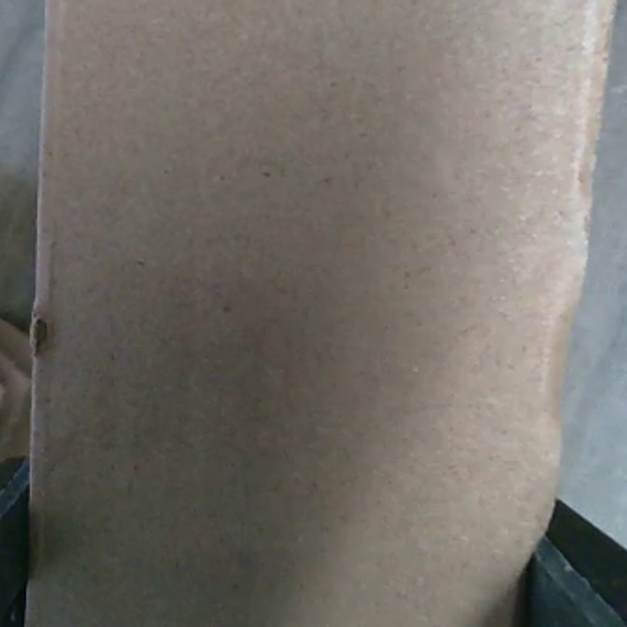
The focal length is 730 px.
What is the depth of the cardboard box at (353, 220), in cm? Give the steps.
Actual size ≈ 4.8 cm
Edge pixels: (42, 208), (584, 230)
Size in pixels = √((584 − 42)² + (230 − 208)²) = 542 px
Distance = focal length × actual size / size in pixels = 730 × 4.8 / 542 = 6.5 cm
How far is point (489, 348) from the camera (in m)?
0.06
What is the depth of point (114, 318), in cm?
6.8
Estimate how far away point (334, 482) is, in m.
0.07
